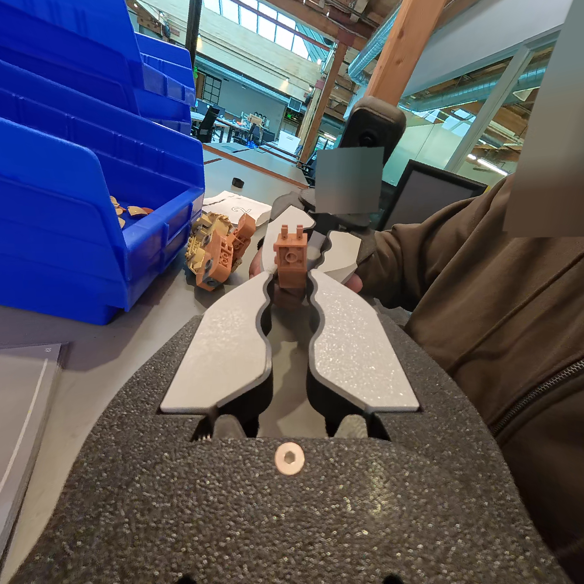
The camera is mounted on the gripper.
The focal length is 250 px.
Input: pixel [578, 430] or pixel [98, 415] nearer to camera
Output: pixel [98, 415]
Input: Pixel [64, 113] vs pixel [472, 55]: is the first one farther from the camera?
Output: no
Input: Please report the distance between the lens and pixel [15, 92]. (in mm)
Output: ~257 millimetres
